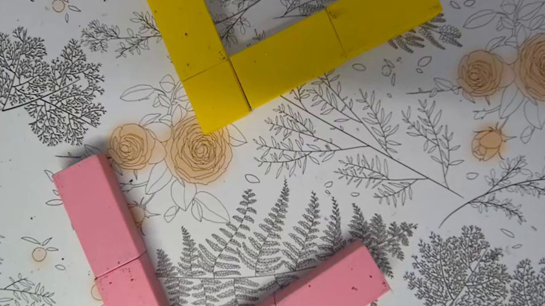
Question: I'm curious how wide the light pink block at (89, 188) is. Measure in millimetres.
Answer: Around 32 mm

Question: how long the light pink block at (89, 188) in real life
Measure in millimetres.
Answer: Around 60 mm

